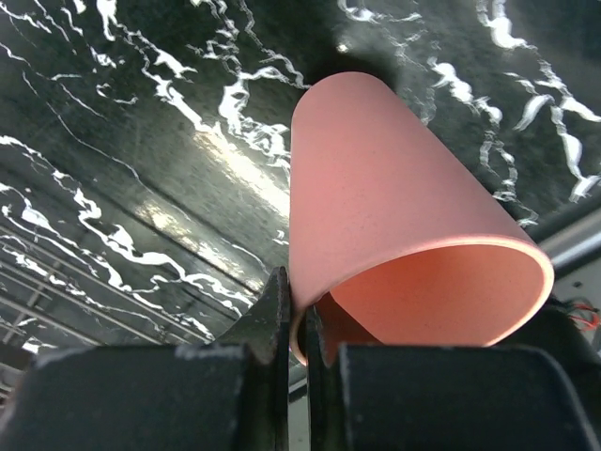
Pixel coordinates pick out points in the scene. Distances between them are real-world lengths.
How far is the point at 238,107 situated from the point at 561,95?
0.629 feet

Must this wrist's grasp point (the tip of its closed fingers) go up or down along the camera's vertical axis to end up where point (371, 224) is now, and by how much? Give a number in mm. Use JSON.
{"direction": "up", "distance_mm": 21}

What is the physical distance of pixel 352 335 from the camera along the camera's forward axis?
83mm

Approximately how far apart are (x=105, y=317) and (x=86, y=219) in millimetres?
104

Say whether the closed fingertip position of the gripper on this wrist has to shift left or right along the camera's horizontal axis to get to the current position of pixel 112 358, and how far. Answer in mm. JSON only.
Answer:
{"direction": "left", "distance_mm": 16}

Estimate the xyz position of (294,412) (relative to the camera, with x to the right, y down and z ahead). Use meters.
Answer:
(-0.011, 0.202, 0.404)

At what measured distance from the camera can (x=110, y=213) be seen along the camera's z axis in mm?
263

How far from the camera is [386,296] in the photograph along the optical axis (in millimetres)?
163

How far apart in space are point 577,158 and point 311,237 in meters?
0.22

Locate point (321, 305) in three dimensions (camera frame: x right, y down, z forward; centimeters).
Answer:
(0.5, 2.1, 10.3)

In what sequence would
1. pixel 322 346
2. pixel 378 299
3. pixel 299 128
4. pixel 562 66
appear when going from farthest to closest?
pixel 562 66, pixel 299 128, pixel 378 299, pixel 322 346

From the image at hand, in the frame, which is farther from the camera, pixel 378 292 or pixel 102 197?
pixel 102 197

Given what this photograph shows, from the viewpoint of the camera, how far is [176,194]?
25.3 cm

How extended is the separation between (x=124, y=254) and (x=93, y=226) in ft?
0.10

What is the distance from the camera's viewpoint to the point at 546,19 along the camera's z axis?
0.19 metres

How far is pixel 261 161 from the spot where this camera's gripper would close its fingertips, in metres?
0.11

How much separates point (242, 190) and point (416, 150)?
0.15 metres

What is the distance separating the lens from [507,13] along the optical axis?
0.19m

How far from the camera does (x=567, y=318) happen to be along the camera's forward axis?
295 mm

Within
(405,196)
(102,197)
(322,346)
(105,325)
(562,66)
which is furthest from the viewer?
(105,325)

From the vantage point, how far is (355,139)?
5.36 inches

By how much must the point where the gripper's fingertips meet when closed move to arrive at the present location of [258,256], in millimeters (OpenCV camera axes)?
(-33, 2, 135)

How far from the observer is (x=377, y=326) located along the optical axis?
15.4 centimetres

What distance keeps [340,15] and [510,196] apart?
165 millimetres

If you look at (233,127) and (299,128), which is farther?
(233,127)

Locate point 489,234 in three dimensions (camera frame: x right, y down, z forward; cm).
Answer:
(4.7, 0.1, 9.3)
